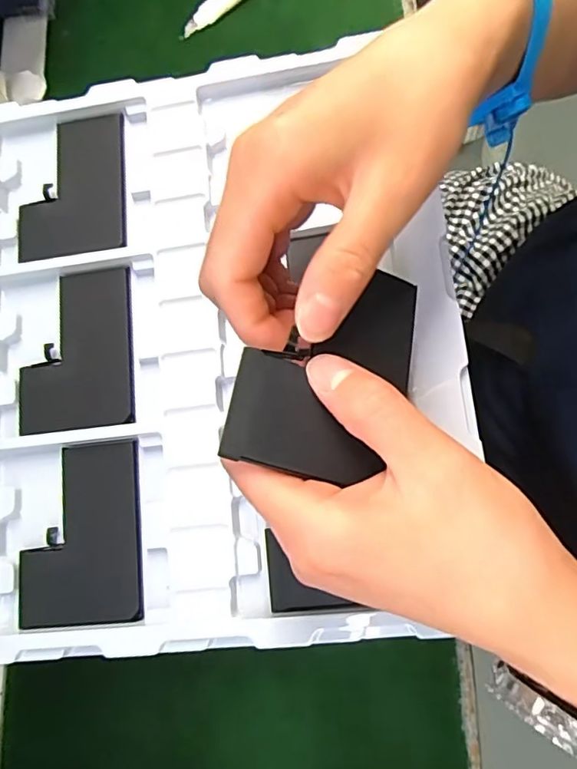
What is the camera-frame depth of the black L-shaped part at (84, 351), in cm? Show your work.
Opposite edges: (77, 273), (77, 430)
True span across the line of sight ≈ 8.8 cm
Span in pixels = 430 - 273 = 157 px
Focal length ≈ 540 px
Depth = focal length × true span / span in pixels = 540 × 8.8 / 157 = 30.3 cm
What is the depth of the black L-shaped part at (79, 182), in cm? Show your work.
Opposite edges: (71, 121), (71, 255)
True span across the line of sight ≈ 7.9 cm
Span in pixels = 255 - 121 = 134 px
Depth = focal length × true span / span in pixels = 540 × 7.9 / 134 = 31.8 cm
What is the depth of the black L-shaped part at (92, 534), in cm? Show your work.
Opposite edges: (80, 445), (80, 626)
True span across the line of sight ≈ 9.4 cm
Span in pixels = 626 - 445 = 181 px
Depth = focal length × true span / span in pixels = 540 × 9.4 / 181 = 28.0 cm
